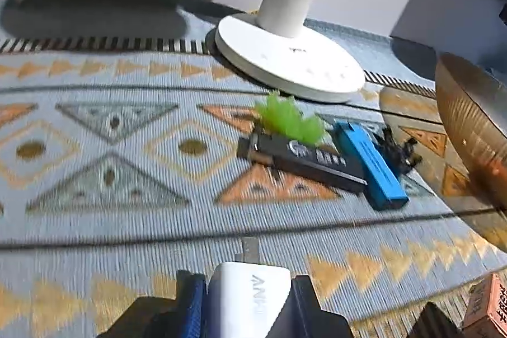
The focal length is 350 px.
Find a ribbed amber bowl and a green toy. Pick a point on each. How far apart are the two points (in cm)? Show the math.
Ribbed amber bowl: at (506, 153), depth: about 21.6 cm
Green toy: at (287, 119), depth: about 22.7 cm
Difference in the image plane: about 18.1 cm
Depth difference = 22.7 - 21.6 = 1.1 cm
Straight-line distance = sqrt(difference in the image plane^2 + depth difference^2) = sqrt(18.1^2 + 1.1^2) = 18.1 cm
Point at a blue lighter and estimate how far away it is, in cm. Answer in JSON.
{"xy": [372, 165], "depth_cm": 22.9}
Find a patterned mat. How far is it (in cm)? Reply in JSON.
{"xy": [25, 215], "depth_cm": 14.3}
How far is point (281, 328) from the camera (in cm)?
10.1
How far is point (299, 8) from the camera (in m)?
0.305
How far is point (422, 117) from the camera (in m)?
0.350
